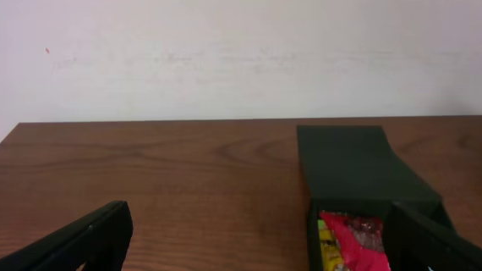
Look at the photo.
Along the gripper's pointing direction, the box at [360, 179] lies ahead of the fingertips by 32.1 cm.
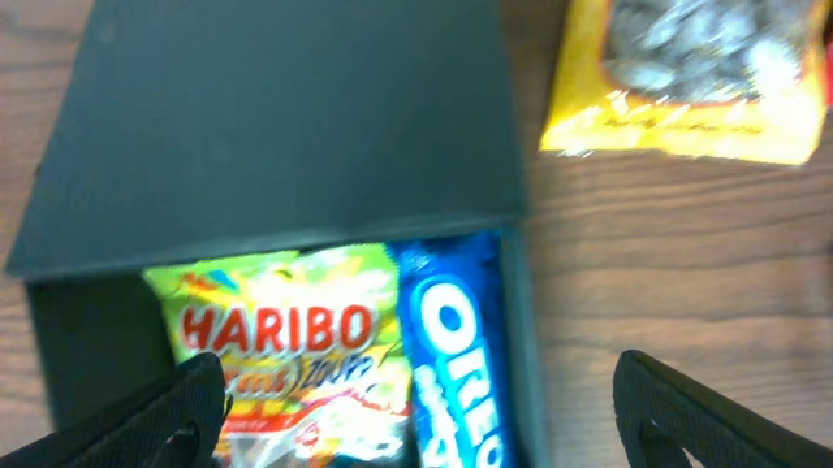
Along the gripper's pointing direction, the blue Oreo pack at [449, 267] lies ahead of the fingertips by 8.5 cm.
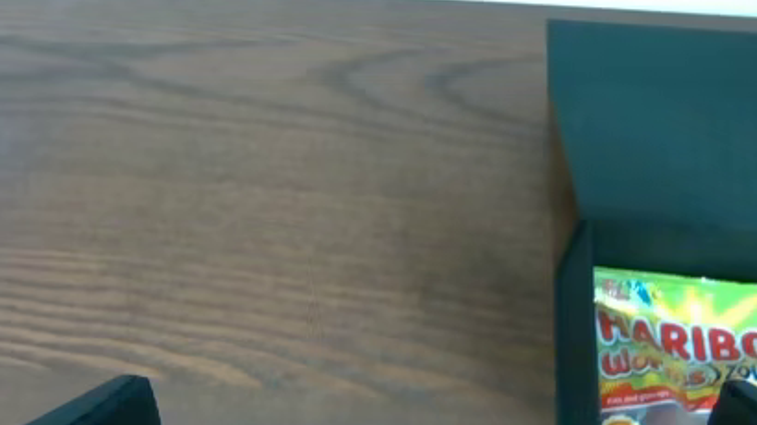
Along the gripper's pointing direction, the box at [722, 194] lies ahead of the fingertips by 24.9 cm.
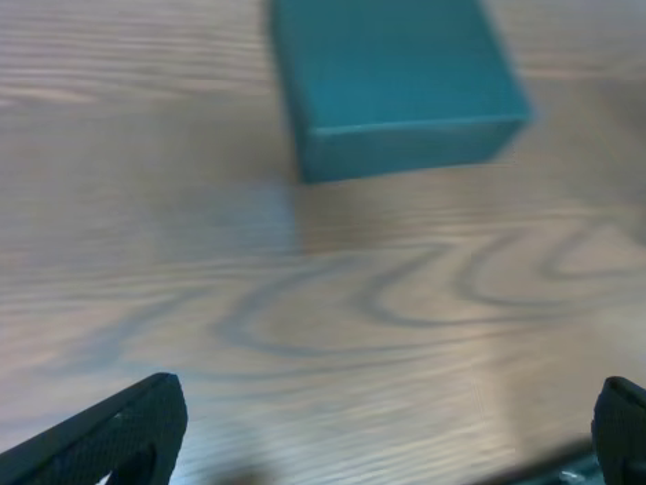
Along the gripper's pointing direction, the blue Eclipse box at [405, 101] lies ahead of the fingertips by 30.1 cm.
